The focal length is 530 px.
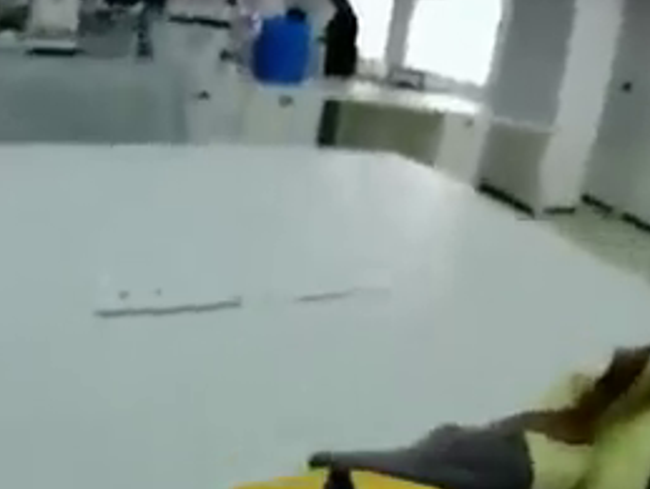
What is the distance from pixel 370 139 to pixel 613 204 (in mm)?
2625

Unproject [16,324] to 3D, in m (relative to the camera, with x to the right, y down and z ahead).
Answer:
(-0.242, 0.062, 0.366)

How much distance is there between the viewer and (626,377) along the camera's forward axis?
0.240m

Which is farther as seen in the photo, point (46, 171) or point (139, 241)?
point (46, 171)

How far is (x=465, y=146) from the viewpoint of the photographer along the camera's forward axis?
3164 mm

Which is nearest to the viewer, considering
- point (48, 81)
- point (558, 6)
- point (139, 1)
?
point (48, 81)

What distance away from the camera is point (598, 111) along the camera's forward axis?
163.73 inches

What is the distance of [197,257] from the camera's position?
54.0cm

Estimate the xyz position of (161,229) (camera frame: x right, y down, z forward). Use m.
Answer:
(-0.186, -0.017, 0.589)

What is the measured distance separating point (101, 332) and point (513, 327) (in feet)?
1.252

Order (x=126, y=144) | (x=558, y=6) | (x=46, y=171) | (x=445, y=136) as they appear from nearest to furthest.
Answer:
1. (x=46, y=171)
2. (x=126, y=144)
3. (x=445, y=136)
4. (x=558, y=6)

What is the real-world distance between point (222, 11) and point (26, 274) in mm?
6219

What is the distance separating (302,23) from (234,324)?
2423 mm

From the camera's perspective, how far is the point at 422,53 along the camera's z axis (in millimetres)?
5790

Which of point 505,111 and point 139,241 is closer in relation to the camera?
point 139,241

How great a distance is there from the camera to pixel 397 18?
6047mm

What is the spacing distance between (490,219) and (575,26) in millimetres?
3781

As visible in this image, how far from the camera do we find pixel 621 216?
4.483 m

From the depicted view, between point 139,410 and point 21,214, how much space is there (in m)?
0.377

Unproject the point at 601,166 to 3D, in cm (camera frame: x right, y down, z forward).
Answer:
(267.6, -76.2, 465.8)

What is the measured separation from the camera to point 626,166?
14.463 feet

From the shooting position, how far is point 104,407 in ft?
1.010
